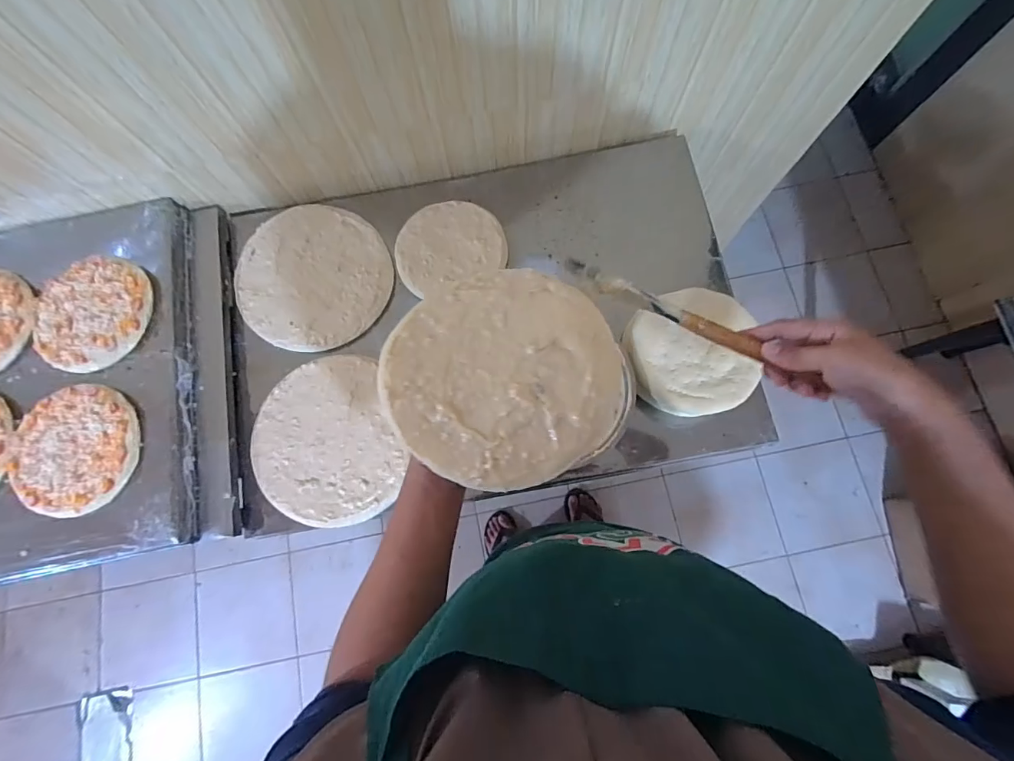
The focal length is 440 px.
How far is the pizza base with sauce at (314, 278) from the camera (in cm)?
81.0
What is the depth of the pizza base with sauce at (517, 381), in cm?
38.8
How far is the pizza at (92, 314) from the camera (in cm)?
73.7
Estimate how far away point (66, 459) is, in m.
0.675
